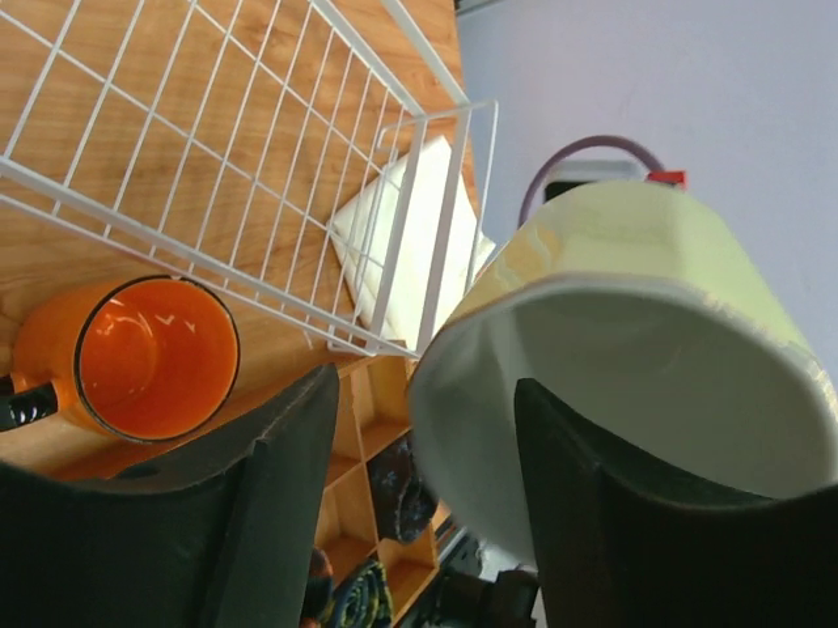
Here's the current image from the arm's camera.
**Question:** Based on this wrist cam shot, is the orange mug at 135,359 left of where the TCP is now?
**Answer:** Yes.

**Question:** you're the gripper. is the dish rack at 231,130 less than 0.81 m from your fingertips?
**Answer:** Yes.

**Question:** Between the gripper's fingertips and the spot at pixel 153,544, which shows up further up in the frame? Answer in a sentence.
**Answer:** The gripper's fingertips are further up in the frame.

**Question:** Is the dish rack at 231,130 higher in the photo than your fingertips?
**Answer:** Yes.

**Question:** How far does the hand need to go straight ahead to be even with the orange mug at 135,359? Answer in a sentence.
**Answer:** Depth-wise, along the approach, the orange mug at 135,359 lies in front of the fingers by 10.4 cm.

